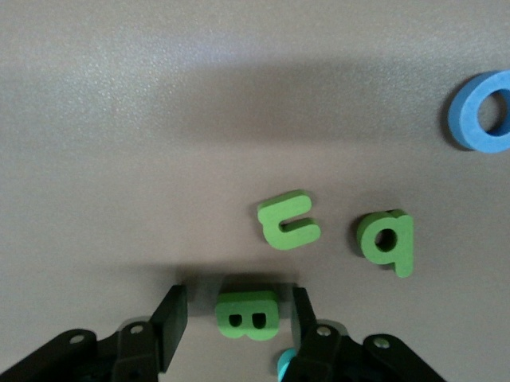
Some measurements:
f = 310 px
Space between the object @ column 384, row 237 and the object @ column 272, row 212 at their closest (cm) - 2 cm
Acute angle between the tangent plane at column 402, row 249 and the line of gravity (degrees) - 88°
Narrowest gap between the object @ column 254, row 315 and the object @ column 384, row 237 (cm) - 5 cm
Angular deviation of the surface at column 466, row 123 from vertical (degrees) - 89°
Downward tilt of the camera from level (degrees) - 73°
